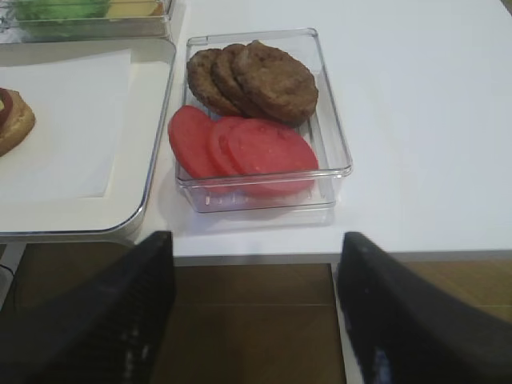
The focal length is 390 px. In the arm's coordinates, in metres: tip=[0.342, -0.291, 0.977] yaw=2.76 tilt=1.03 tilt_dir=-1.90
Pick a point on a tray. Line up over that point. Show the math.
Tray: pixel (110, 212)
Where the gripper would land: (276, 372)
Offset right in the picture ~ -0.135 m
Offset up in the picture ~ 0.122 m
Picture right, in the arm's axes = (cos(yaw), sin(yaw)) = (cos(2.76), sin(2.76)) = (-0.928, 0.372)
Picture up, in the arm's axes = (-sin(yaw), cos(yaw)) = (-0.372, -0.928)
Move = offset right * picture right + offset up * picture up = -0.135 * (-0.928, 0.372) + 0.122 * (-0.372, -0.928) = (0.080, -0.163) m
New position = tip + move = (0.342, -0.291) + (0.080, -0.163) = (0.422, -0.454) m
Distance to move = sqrt(0.080**2 + (-0.163)**2) = 0.182 m
Lined up before the move (within 0.02 m)? 0.182 >= 0.02, so no
